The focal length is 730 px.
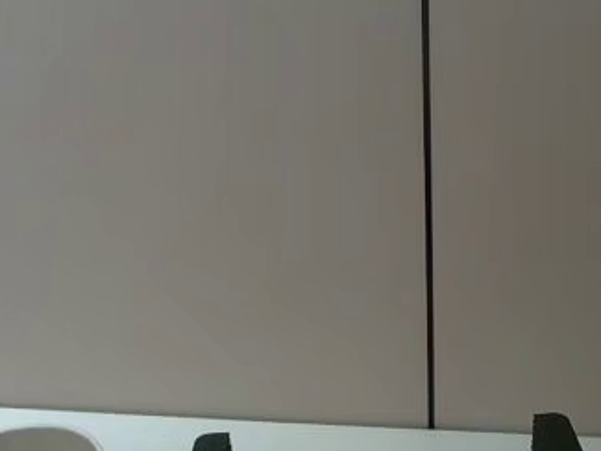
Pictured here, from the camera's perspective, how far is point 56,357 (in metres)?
0.545

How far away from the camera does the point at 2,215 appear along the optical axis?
0.507m

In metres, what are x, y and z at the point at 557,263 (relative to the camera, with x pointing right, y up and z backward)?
(0.155, -0.023, -0.426)

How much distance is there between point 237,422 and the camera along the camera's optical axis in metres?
0.522

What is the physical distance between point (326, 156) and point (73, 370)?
0.258 meters

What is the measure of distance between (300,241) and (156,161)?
0.336ft

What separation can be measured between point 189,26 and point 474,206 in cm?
19.5

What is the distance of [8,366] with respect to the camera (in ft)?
1.831

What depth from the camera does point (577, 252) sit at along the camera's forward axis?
1.379 ft

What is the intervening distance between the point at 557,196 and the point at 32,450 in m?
0.306

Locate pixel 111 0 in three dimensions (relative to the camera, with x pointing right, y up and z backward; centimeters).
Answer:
(-10.7, 12.9, -43.0)

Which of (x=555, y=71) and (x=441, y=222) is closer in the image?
(x=555, y=71)

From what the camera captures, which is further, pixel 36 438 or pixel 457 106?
pixel 457 106

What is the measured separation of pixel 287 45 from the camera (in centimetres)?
41.6

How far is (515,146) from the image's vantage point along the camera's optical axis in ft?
1.330

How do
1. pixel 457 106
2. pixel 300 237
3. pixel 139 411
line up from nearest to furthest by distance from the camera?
pixel 457 106, pixel 300 237, pixel 139 411

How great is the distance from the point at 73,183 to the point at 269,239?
0.132m

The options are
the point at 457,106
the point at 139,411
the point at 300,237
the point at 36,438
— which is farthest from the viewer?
the point at 139,411

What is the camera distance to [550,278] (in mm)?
431

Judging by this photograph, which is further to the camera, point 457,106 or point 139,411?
point 139,411

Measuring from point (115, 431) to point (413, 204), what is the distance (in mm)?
271

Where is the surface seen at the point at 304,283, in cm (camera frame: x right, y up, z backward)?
(0.3, -3.8, -47.3)

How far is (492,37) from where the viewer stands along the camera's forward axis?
15.18 inches
